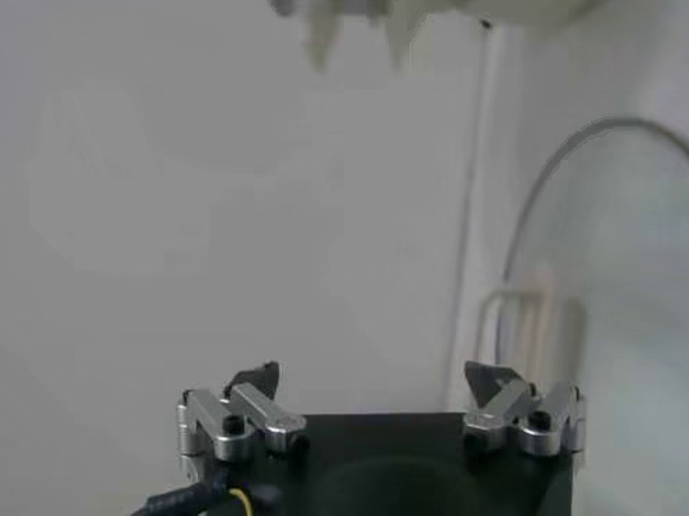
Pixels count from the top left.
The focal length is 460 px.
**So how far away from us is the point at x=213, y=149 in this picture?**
Close to 61.2 cm.

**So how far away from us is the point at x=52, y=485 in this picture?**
Close to 68.2 cm.

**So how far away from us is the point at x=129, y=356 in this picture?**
Close to 65.4 cm.

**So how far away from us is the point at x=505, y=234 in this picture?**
Close to 44.9 cm.

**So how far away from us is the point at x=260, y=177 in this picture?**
Close to 61.4 cm.

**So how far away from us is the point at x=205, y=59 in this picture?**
Close to 59.8 cm.

